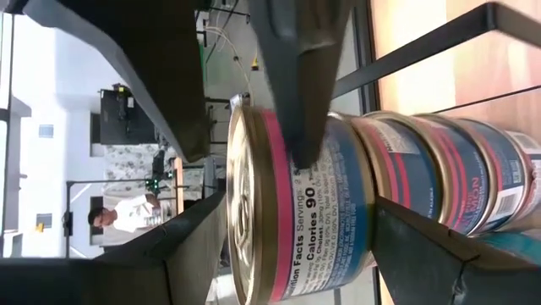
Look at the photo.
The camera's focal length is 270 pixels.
the point at 14,124 distance to camera (cm) = 331.1
nearer item, the point at 44,152 vs the point at 522,104 = point at 522,104
the point at 440,39 to the point at 113,141 dist (cm) = 312.3
the point at 113,141 depth (cm) = 274.5
the point at 440,39 range from camera (cm) = 11.4
